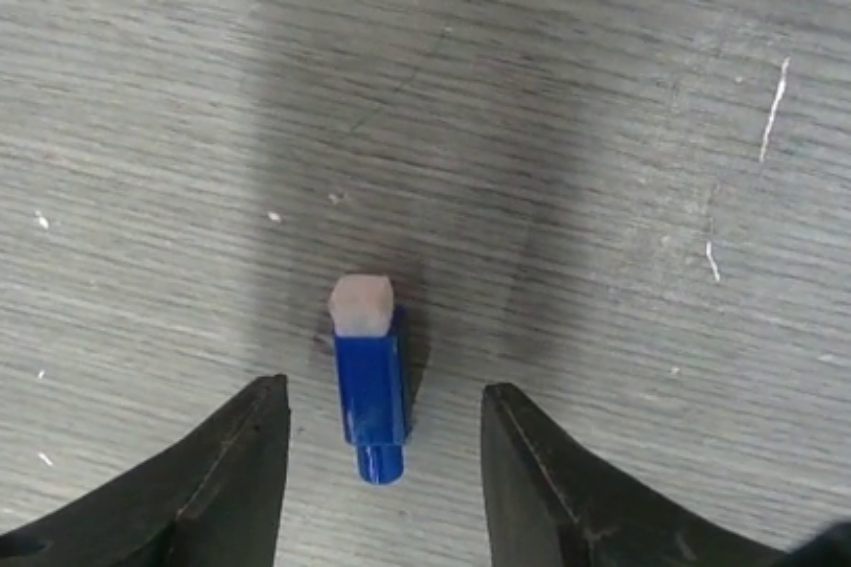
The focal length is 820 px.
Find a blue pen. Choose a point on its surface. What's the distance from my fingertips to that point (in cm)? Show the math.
Where the fingertips would meet: at (382, 396), depth ≈ 14.9 cm
Blue pen: at (366, 314), depth ≈ 14.2 cm
Forward = object depth - fingertip depth = 14.2 - 14.9 = -0.7 cm
Right of the fingertips ≈ -0.3 cm
Down from the fingertips ≈ -1.5 cm
Distance = √(forward² + right² + down²) = √((-0.7)² + (-0.3)² + (-1.5)²) = 1.7 cm
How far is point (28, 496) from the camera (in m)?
0.184
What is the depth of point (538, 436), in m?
0.110
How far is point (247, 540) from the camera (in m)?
0.106
